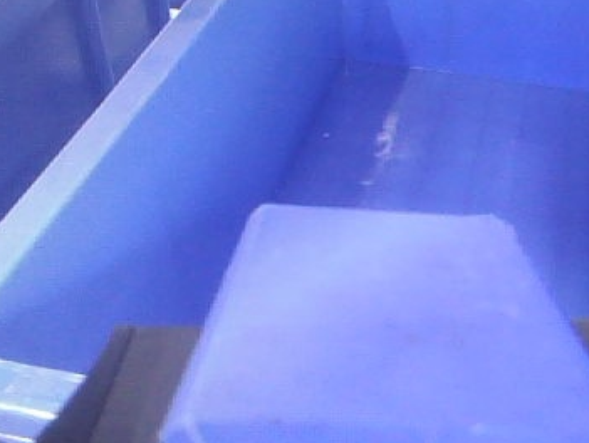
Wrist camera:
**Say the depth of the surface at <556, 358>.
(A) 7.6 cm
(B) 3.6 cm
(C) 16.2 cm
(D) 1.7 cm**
(A)

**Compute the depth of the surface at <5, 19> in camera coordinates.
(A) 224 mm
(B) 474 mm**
(B)

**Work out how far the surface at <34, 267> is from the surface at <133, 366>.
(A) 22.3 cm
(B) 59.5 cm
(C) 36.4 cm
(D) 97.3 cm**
(A)

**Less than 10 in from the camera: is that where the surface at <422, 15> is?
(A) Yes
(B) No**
(B)

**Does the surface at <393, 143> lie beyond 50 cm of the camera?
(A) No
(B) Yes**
(B)

